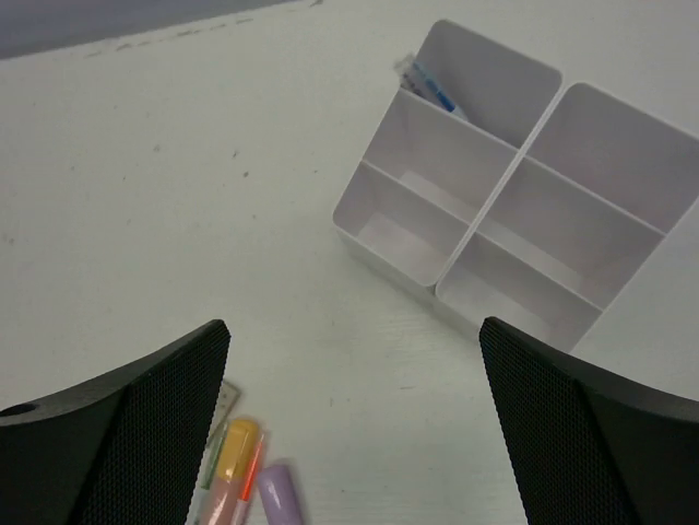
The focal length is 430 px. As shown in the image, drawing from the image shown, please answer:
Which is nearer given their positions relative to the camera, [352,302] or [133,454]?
[133,454]

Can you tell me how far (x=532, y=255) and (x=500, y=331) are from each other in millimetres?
250

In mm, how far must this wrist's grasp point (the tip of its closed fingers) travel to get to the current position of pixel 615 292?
192

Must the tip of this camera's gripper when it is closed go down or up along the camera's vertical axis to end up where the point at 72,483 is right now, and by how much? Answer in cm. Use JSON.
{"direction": "down", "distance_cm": 1.7}

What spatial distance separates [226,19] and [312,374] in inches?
16.07

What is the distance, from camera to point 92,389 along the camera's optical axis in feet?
0.284

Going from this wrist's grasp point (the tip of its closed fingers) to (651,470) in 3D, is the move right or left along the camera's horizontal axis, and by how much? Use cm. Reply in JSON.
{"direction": "right", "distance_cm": 4.6}

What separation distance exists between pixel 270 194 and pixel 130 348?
19.3 centimetres

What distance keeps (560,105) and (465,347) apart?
0.191 meters

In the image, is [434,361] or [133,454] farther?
[434,361]

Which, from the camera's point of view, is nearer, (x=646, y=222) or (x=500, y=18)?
(x=646, y=222)

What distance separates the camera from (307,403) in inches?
14.12

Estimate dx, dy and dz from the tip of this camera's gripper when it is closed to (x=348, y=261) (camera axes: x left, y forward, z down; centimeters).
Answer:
(0.7, 23.7, -2.4)

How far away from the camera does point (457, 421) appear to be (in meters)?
0.339

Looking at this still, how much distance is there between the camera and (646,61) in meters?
0.397

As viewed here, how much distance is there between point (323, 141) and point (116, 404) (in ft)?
1.225

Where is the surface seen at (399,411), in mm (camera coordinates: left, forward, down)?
(-33, 347, 115)

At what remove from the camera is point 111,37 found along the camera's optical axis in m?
0.508

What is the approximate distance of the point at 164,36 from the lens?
491mm

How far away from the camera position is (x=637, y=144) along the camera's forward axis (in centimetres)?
25.3

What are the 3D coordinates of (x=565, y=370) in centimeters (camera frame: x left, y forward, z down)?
(-4.6, 9.5, 2.3)

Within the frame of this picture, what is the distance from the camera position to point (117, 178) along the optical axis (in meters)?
0.447

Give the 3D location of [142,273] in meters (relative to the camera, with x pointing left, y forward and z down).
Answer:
(0.208, 0.413, 0.005)

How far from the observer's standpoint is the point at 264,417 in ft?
1.183

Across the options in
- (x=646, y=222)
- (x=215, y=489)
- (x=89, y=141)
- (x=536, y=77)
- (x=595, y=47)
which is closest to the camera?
(x=646, y=222)

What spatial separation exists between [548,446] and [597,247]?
23.4cm

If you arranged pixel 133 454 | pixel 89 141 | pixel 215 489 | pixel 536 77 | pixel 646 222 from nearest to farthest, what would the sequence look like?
pixel 133 454, pixel 646 222, pixel 536 77, pixel 215 489, pixel 89 141
